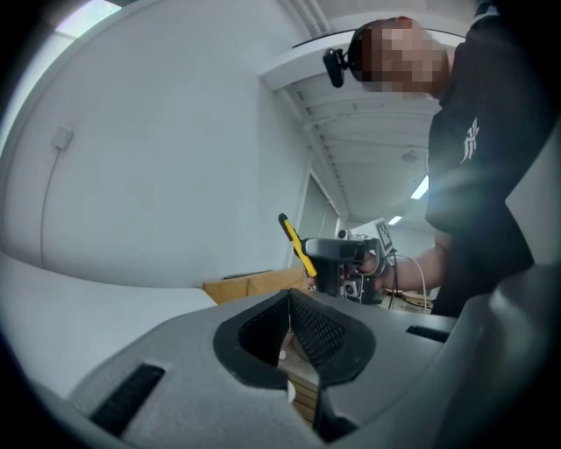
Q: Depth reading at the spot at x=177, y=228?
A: 64.1 cm
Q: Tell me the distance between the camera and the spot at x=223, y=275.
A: 92.7 cm
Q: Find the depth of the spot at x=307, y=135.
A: 150.8 cm
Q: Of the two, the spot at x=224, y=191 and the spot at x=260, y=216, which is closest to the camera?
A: the spot at x=224, y=191
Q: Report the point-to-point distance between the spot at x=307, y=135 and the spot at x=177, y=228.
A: 172.0 cm
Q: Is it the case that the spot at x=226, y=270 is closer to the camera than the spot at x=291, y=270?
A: yes
